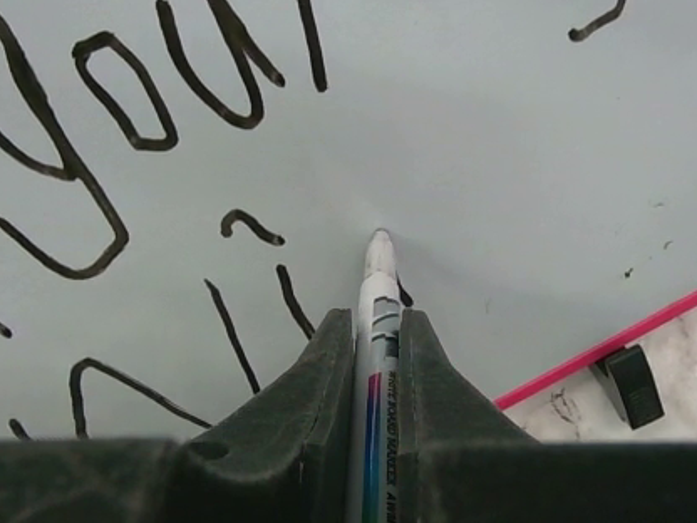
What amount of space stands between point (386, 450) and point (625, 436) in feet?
0.542

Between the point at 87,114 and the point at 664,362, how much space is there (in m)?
0.210

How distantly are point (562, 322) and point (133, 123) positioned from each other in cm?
14.4

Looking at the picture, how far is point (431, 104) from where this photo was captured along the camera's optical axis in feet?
0.562

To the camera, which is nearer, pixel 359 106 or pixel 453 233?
pixel 359 106

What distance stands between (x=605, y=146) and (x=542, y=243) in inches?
1.37

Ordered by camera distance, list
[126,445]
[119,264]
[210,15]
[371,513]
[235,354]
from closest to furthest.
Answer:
[126,445]
[371,513]
[210,15]
[119,264]
[235,354]

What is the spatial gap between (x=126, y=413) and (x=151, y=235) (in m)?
0.063

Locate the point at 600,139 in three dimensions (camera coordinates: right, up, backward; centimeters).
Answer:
(7.2, 3.5, -18.2)

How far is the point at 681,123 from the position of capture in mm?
183

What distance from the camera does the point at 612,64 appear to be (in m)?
0.171

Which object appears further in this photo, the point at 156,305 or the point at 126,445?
the point at 156,305

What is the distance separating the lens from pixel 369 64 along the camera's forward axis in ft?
0.538

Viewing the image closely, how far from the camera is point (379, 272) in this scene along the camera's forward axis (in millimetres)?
167

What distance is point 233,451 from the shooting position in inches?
2.98

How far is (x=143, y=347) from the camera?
19.9cm

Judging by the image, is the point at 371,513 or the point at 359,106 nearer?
the point at 371,513

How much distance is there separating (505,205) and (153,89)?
0.328 feet

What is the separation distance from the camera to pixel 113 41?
155mm

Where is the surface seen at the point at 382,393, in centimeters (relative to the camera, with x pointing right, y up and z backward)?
(0.7, -2.4, -12.3)

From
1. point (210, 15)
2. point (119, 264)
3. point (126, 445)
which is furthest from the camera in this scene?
point (119, 264)

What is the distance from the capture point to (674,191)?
0.638ft

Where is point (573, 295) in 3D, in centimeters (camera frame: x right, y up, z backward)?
(7.4, -1.1, -21.0)
